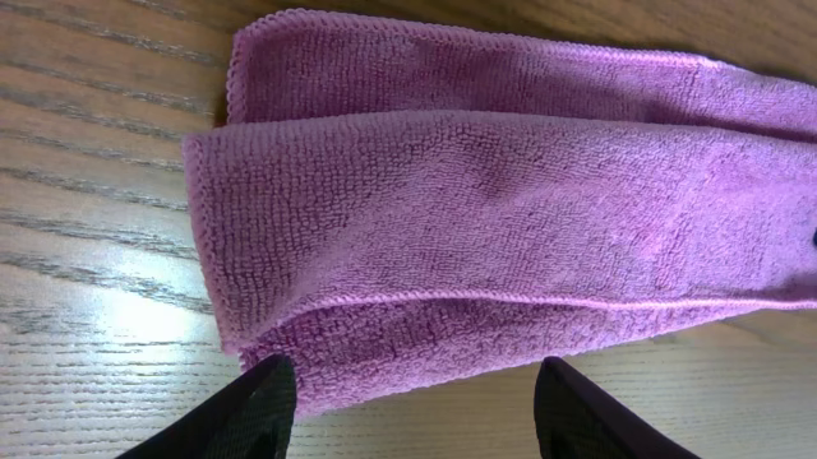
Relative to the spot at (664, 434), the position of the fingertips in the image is higher.
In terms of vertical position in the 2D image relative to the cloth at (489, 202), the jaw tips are further down.
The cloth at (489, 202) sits 6.6 cm from the gripper's fingertips.
